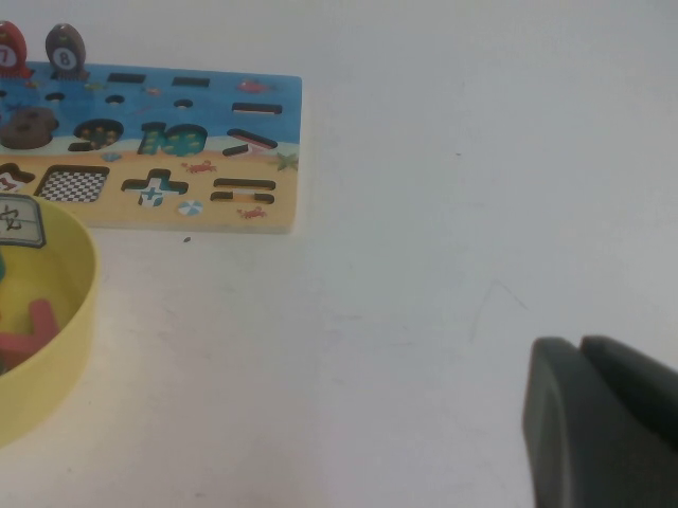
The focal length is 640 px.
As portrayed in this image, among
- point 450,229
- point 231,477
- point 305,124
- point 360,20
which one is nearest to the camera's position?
point 231,477

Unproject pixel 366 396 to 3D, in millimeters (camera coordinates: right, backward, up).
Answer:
(15, -273, -58)

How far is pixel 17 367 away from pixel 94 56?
13.40 inches

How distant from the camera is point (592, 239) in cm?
35.8

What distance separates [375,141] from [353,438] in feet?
0.761

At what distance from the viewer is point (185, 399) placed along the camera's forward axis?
27.0 cm

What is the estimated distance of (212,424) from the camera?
0.260 meters

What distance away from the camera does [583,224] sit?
0.368m

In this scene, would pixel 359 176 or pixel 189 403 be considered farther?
pixel 359 176

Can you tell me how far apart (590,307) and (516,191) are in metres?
0.101

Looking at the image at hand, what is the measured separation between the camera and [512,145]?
16.91 inches

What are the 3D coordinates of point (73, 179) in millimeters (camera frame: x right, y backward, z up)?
(-152, -381, 49)

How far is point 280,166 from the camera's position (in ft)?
1.296

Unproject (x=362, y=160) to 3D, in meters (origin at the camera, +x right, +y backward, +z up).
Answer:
(0.021, -0.413, 0.065)

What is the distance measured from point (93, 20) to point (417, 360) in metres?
0.435

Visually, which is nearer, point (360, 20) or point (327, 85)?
point (327, 85)

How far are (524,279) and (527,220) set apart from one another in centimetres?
5.3

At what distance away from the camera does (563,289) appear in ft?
1.070

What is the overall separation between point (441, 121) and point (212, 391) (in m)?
0.268

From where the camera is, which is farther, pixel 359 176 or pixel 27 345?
pixel 359 176

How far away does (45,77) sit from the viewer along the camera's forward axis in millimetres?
463

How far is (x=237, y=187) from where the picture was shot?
0.377 m

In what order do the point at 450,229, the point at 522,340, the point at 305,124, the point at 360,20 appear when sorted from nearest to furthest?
the point at 522,340, the point at 450,229, the point at 305,124, the point at 360,20
